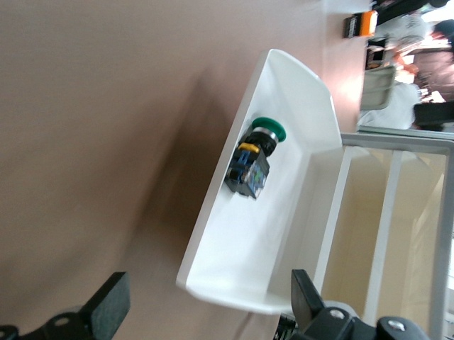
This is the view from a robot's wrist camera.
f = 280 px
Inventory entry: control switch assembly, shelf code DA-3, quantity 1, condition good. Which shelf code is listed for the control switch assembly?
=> DA-3
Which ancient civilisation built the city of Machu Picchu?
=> The Inca
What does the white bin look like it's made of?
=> Smooth plastic
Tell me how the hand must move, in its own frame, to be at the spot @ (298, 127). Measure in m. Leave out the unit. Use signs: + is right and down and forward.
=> [0.11, -0.11, 0.26]
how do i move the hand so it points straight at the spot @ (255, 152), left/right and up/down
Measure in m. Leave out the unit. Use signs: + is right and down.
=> [0.04, -0.07]
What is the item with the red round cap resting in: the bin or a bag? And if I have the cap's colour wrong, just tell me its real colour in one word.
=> Green
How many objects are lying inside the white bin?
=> Just one
